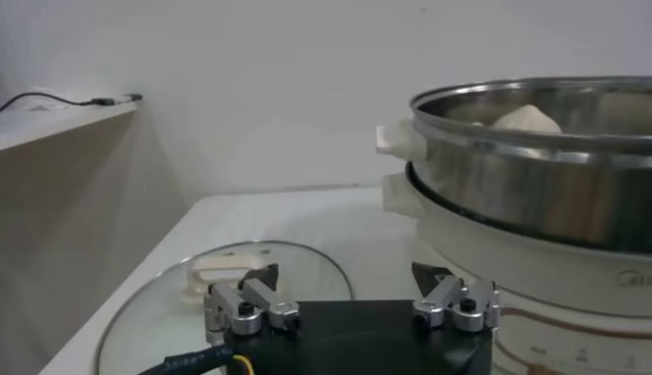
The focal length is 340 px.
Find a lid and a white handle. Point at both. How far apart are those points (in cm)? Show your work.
Lid: at (155, 329), depth ~ 37.9 cm
White handle: at (401, 142), depth ~ 30.3 cm
Offset in the image plane ~ 33.0 cm
Depth offset = 37.9 - 30.3 = 7.6 cm
Straight-line distance = sqrt(offset in the image plane**2 + depth offset**2) = sqrt(33.0**2 + 7.6**2) = 33.9 cm
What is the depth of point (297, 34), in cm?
60.0
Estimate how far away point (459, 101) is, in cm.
40.9
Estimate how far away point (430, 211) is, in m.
0.302
